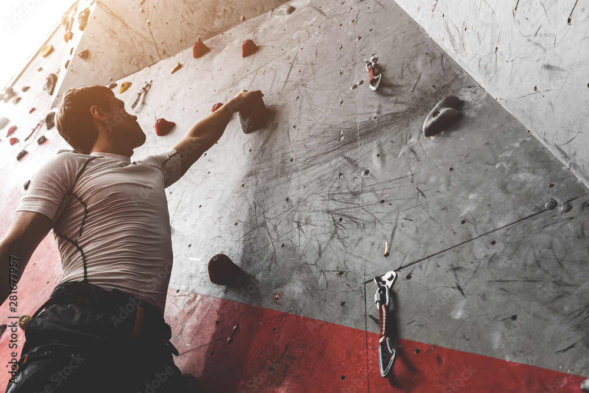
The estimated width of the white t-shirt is 0.5 m.
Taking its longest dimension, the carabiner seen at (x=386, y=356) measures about 0.1 m.
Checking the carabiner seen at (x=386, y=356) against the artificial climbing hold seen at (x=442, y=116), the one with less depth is the carabiner.
